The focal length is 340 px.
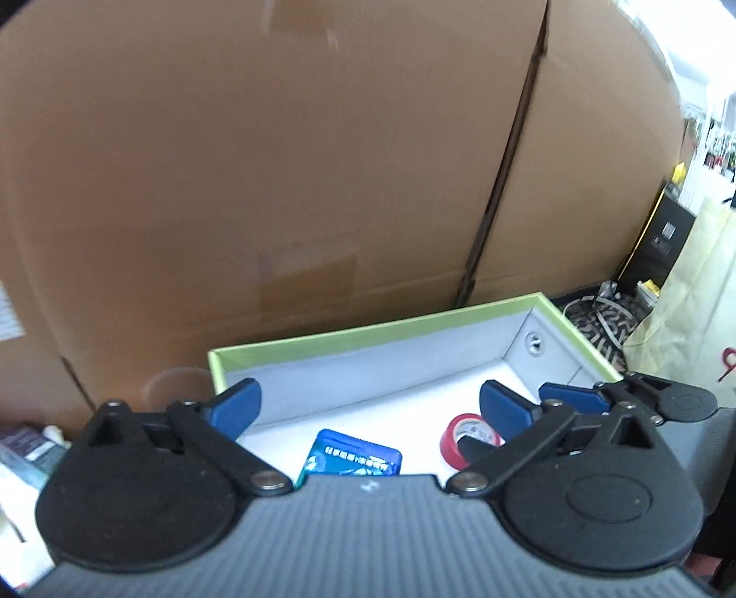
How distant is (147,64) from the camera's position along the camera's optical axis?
10.5cm

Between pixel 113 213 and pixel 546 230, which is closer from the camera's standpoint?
pixel 113 213

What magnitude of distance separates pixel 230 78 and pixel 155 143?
4.9cm

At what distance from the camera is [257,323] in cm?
23.7

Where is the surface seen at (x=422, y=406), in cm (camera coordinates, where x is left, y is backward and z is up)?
(-4.3, -26.9, -8.8)

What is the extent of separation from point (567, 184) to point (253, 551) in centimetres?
42.5

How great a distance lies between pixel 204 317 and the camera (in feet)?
0.682

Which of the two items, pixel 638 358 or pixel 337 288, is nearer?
pixel 337 288

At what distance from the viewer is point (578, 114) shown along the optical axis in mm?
280

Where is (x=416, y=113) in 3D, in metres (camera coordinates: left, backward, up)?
(-0.030, -0.200, 0.121)

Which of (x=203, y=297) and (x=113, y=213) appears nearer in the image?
(x=113, y=213)

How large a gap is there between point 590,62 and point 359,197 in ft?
0.989

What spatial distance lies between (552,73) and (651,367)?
0.329m

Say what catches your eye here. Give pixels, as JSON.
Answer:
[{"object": "pale yellow bag", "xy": [690, 322]}, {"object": "green-rimmed box", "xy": [369, 331]}, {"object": "blue cube-shaped container", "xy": [351, 457]}]

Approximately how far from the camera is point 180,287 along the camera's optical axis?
0.613 ft

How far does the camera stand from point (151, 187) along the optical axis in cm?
14.4

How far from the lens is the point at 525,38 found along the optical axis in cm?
19.3

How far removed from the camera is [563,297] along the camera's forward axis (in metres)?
0.462
